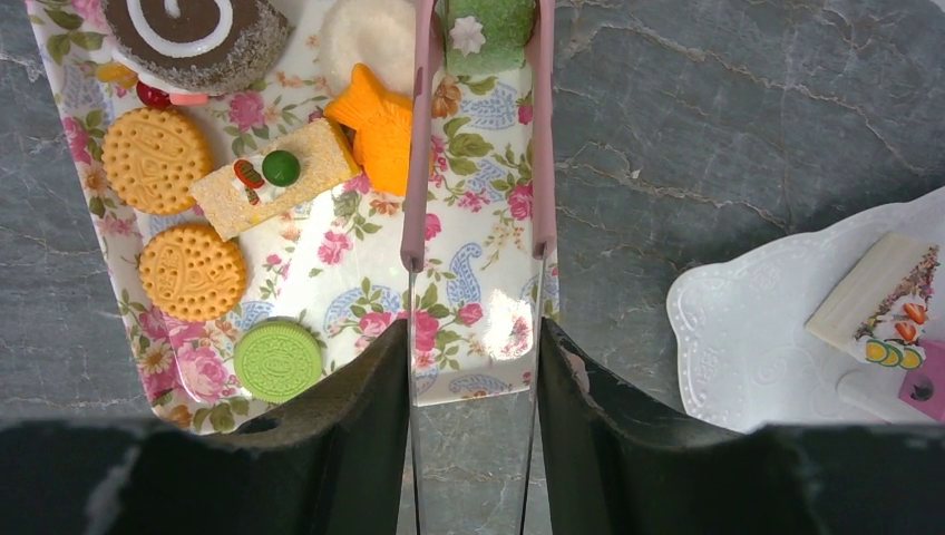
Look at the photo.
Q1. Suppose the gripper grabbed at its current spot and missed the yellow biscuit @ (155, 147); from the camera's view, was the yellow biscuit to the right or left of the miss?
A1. left

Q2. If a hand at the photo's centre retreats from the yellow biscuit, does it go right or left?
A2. right

